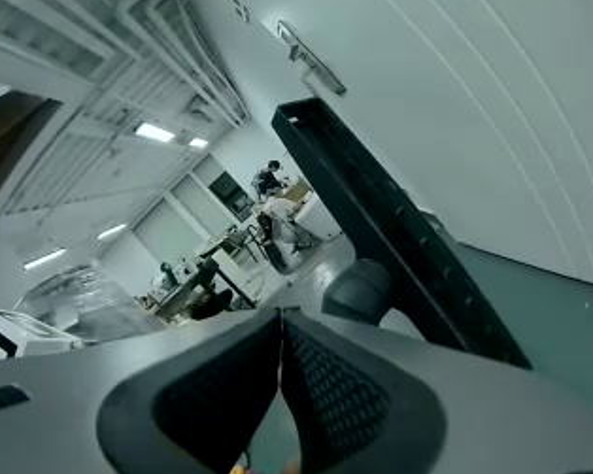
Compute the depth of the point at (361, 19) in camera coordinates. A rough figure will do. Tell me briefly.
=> 51 centimeters or so.
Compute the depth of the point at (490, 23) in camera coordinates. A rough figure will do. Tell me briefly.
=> 31 centimeters or so.
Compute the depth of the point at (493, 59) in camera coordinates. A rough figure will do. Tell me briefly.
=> 36 centimeters or so.
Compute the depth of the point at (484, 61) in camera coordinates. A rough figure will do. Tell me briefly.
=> 37 centimeters or so.
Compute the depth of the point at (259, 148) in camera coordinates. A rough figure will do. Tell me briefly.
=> 428 centimeters or so.
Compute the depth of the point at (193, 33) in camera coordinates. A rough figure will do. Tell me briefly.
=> 203 centimeters or so.
